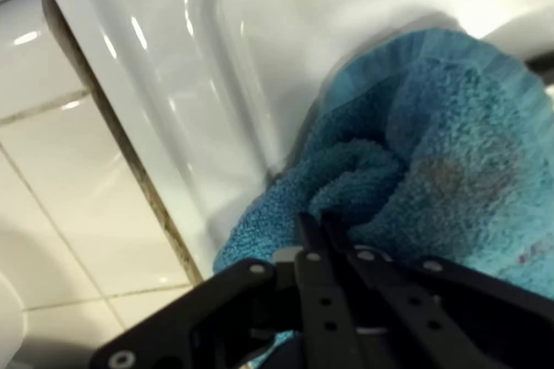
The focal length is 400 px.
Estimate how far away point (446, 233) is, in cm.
12.7
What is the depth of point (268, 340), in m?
0.124
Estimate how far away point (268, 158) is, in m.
0.191
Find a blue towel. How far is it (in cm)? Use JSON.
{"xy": [468, 171], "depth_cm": 12.7}
